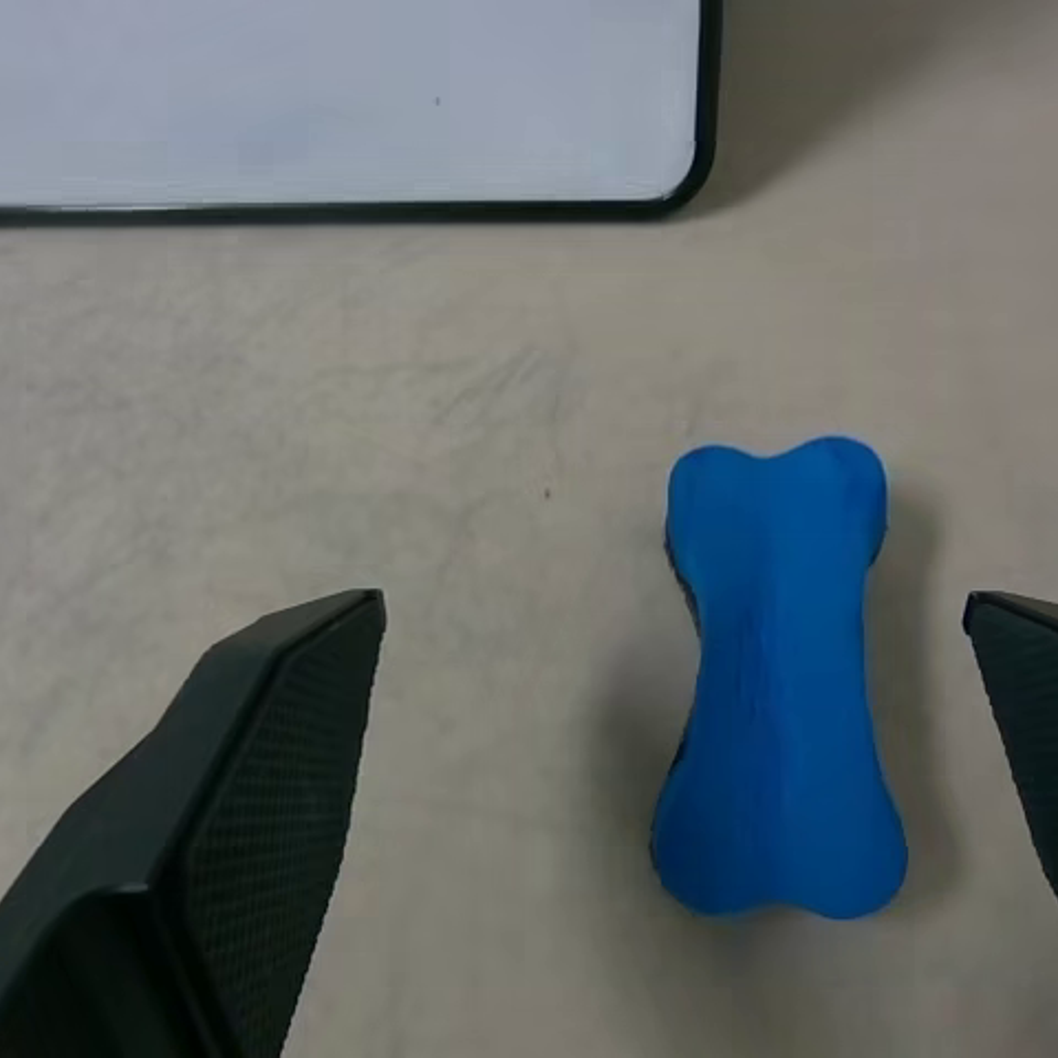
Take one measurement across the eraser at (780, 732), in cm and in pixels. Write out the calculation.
Real size ≈ 6.7 cm
Edge pixels: (780, 452), (780, 904)
Size in pixels = 904 - 452 = 452 px
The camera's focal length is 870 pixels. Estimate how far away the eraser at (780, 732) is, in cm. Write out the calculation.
Depth = focal length × real size / size in pixels = 870 × 6.7 / 452 = 12.9 cm
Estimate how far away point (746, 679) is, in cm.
12.5
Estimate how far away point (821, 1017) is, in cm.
11.6
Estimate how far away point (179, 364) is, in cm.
17.3
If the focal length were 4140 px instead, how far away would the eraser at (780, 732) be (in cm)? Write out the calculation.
Depth = focal length × real size / size in pixels = 4140 × 6.7 / 452 = 61.4 cm
